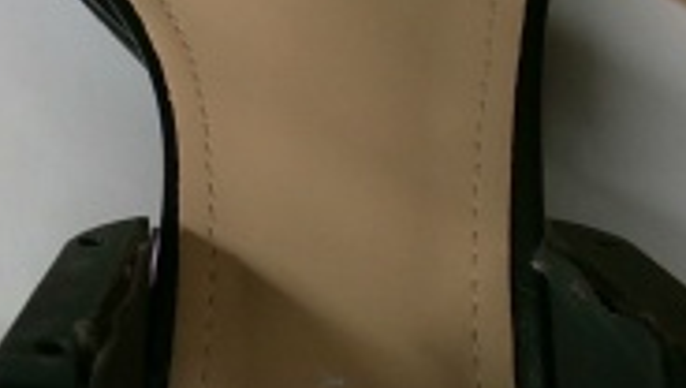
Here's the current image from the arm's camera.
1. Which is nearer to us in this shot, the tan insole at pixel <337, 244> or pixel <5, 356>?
Pixel <5, 356>
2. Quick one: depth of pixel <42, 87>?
15.5cm
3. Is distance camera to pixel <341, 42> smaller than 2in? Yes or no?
No
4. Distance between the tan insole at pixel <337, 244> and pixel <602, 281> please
2.8cm
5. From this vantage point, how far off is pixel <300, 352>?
9.0cm
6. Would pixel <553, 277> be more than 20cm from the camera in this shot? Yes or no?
No
